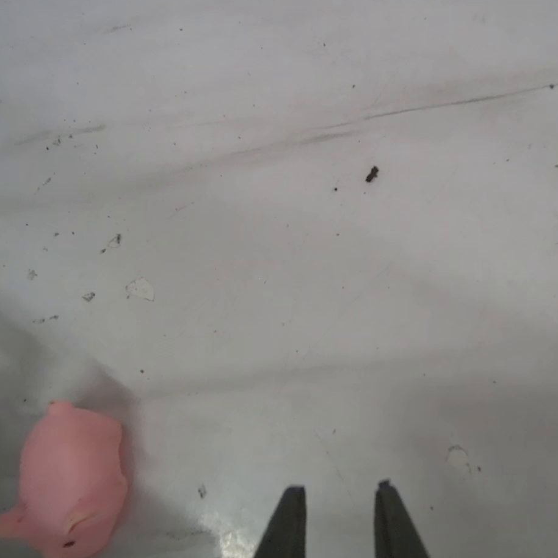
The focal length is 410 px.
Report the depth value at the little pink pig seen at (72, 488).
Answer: 13 centimetres.
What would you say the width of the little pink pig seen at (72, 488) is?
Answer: 4 centimetres.
